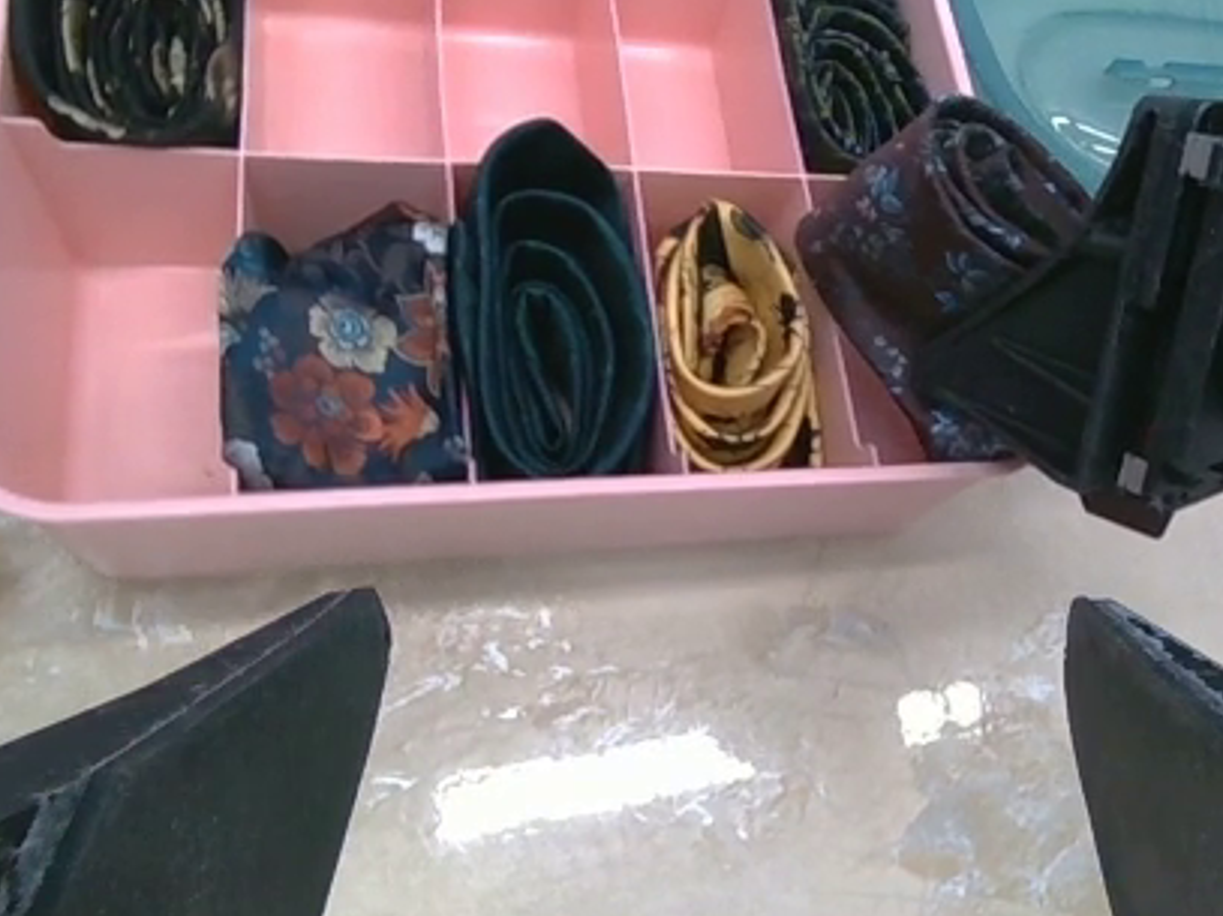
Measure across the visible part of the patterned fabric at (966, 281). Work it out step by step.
Real size ≈ 8.2 cm
Opposite edges: (869, 362), (1080, 189)
Apparent size = √((1080 − 869)² + (362 − 189)²) = 273 px
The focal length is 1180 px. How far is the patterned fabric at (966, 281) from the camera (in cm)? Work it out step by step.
Depth = focal length × real size ÷ apparent size = 1180 × 8.2 ÷ 273 = 35.4 cm
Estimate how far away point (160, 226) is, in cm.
37.4
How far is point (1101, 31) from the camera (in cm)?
57.8
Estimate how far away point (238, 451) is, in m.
0.315
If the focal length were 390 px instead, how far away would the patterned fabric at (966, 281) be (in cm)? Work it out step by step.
Depth = focal length × real size ÷ apparent size = 390 × 8.2 ÷ 273 = 11.7 cm
